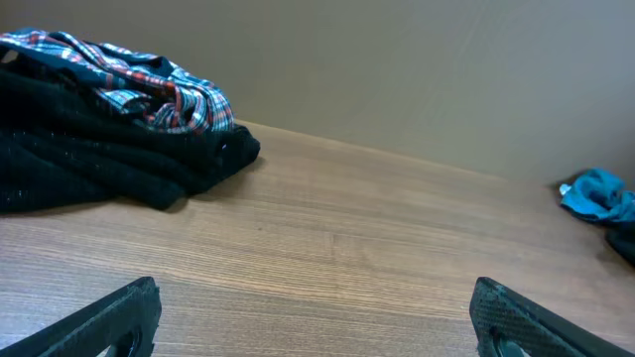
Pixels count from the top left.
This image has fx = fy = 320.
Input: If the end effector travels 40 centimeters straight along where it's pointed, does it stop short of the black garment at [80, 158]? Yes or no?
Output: No.
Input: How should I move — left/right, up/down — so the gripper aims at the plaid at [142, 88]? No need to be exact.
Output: 20 centimeters left, then 1 centimeter up.
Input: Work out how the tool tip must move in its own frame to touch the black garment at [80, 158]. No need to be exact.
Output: Shift 24 centimeters left, 5 centimeters down and 22 centimeters forward.
